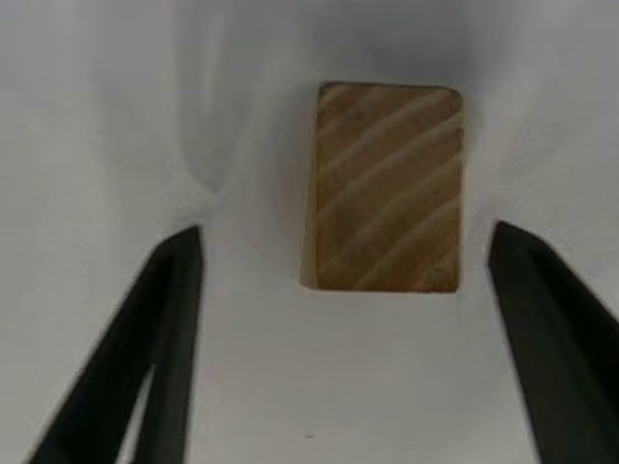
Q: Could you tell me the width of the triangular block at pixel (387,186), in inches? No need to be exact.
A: 1 in
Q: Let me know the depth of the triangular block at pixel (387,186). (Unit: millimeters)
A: 114 mm
